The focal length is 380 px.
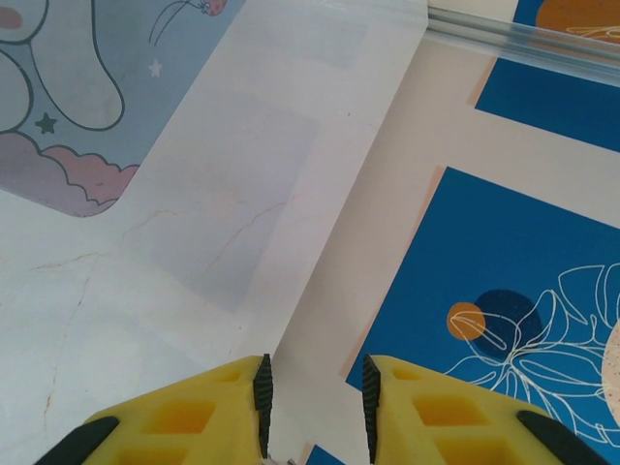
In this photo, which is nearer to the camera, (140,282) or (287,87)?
(140,282)

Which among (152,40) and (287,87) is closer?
(152,40)

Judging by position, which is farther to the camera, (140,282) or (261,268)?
(261,268)

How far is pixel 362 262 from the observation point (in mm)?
684

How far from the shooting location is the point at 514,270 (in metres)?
0.61

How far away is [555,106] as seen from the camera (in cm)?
62.2

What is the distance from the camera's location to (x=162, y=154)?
0.25 metres

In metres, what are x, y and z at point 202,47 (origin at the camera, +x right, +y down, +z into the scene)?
(-0.042, -0.072, 0.149)

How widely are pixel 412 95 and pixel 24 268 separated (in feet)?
2.14

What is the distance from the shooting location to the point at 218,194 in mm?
326

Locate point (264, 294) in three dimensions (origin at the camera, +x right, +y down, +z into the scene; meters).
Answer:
(-0.062, 0.085, 0.514)

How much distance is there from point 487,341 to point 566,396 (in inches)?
5.12

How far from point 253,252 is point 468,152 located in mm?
436

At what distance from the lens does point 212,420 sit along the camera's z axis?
0.06 metres

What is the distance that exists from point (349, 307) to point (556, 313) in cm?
32.7

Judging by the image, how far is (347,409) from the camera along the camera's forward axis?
66.5 cm

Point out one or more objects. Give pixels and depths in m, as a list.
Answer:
- pale blue tin (58, 97): 0.110 m

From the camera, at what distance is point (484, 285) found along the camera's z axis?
622 mm
